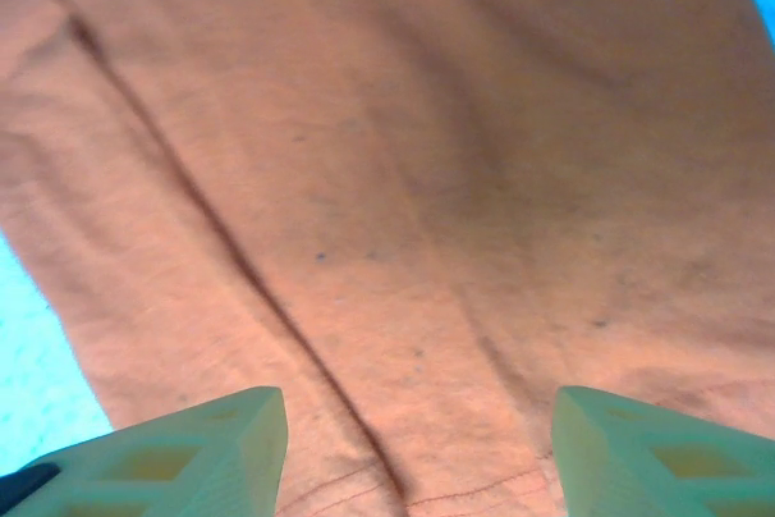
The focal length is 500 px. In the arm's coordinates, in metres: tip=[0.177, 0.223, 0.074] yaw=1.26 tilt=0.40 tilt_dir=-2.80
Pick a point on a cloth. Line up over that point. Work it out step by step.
Cloth: pixel (418, 173)
Going straight down, the gripper lands at: (470, 309)
Error right in the image ≈ -0.016 m
Error up in the image ≈ 0.042 m
Image right, in the arm's axes = (cos(yaw), sin(yaw)) = (cos(1.26), sin(1.26)) = (0.306, 0.952)
Image up, in the arm's axes = (-sin(yaw), cos(yaw)) = (-0.952, 0.306)
Move = error right × image right + error up × image up = -0.016 × (0.306, 0.952) + 0.042 × (-0.952, 0.306) = (-0.045, -0.002) m
New position = tip + move = (0.177, 0.223) + (-0.045, -0.002) = (0.132, 0.221) m
Distance to move = √((-0.045)² + (-0.002)²) = 0.045 m
Lined up before the move (within 0.02 m)? 0.045 ≥ 0.02, so no
